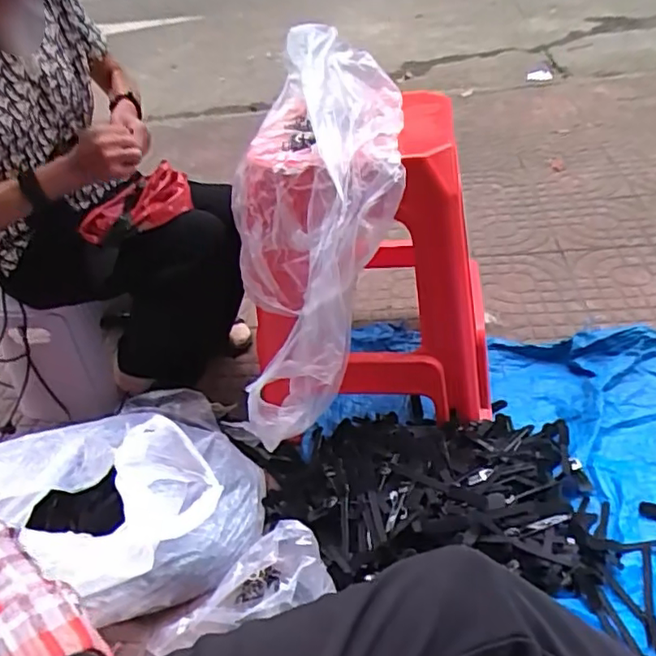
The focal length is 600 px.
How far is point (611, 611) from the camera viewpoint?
78.3cm

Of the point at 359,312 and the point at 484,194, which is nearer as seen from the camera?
the point at 359,312

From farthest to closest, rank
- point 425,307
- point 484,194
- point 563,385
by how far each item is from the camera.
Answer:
point 484,194 > point 563,385 > point 425,307

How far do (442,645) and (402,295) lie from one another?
1.010 metres

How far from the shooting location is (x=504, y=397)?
1124 mm

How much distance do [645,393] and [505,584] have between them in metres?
0.705

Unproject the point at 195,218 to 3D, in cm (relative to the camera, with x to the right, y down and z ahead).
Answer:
(-22.4, -18.4, 101.6)

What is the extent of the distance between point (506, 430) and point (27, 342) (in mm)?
876

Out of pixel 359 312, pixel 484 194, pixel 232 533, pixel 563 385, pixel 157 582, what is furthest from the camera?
pixel 484 194

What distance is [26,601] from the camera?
31.0 centimetres

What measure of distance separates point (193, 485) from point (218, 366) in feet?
1.459

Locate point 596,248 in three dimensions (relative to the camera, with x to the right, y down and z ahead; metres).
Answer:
(0.676, -0.199, 1.517)

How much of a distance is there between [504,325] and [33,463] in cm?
96.1

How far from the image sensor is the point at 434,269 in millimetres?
942

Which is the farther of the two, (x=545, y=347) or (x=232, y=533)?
(x=545, y=347)

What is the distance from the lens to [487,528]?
806 millimetres

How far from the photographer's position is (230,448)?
1.031 metres

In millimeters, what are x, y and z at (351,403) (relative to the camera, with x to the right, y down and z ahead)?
(45, 142, 1136)

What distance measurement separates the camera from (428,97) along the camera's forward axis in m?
1.043

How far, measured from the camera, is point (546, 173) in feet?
6.390

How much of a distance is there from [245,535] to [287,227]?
0.463 metres

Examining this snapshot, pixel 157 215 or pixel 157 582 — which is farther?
pixel 157 215

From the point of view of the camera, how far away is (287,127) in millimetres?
936
